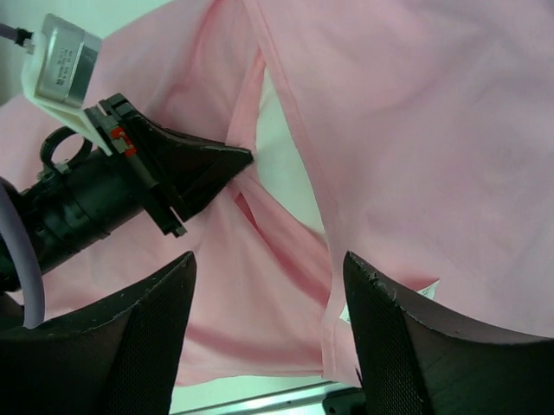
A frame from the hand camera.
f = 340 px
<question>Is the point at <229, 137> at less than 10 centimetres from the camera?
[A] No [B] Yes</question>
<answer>[A] No</answer>
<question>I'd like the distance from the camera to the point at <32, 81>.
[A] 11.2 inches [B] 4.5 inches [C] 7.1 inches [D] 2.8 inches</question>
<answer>[C] 7.1 inches</answer>
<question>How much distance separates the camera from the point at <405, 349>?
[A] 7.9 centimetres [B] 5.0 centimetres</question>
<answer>[A] 7.9 centimetres</answer>
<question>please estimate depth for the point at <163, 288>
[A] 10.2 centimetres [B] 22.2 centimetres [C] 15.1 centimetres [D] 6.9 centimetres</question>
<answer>[A] 10.2 centimetres</answer>
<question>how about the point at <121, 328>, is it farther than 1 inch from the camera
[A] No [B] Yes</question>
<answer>[B] Yes</answer>
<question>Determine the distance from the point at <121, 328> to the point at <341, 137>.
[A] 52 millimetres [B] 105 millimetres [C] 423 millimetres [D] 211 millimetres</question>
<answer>[D] 211 millimetres</answer>
